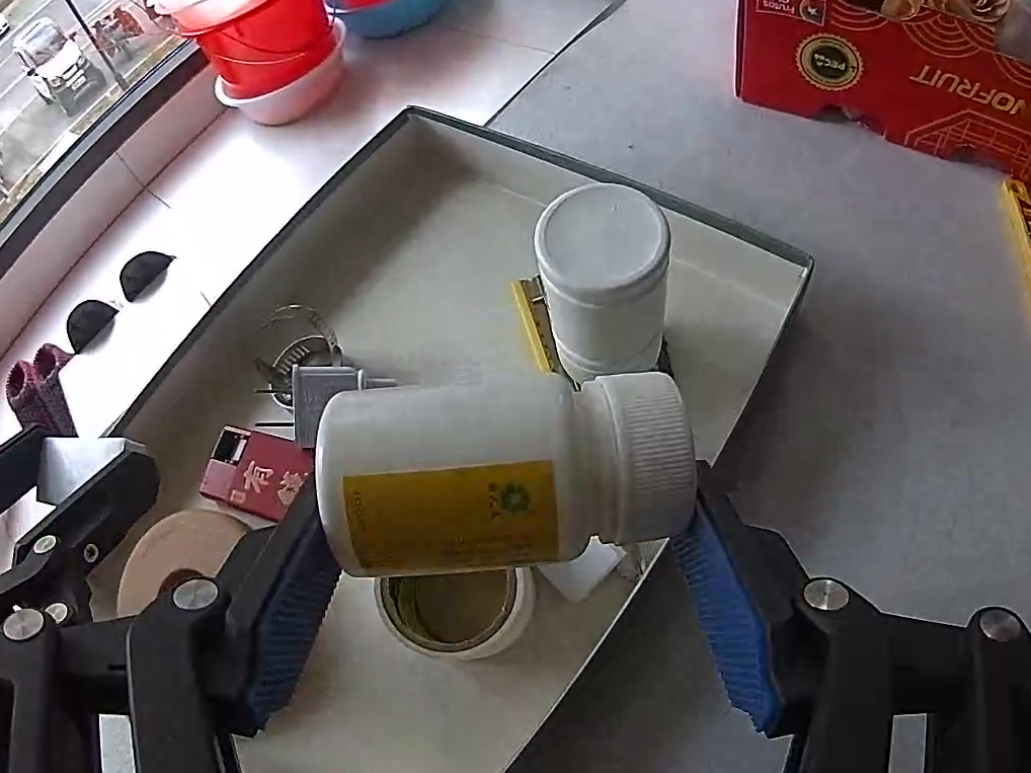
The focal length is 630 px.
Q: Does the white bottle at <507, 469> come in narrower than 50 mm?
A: yes
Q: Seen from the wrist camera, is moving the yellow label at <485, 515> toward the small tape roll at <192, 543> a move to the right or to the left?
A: left
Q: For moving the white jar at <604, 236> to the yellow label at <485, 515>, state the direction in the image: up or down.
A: down
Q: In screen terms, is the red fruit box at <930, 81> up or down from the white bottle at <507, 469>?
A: up
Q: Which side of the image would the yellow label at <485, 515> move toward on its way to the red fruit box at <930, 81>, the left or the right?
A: right
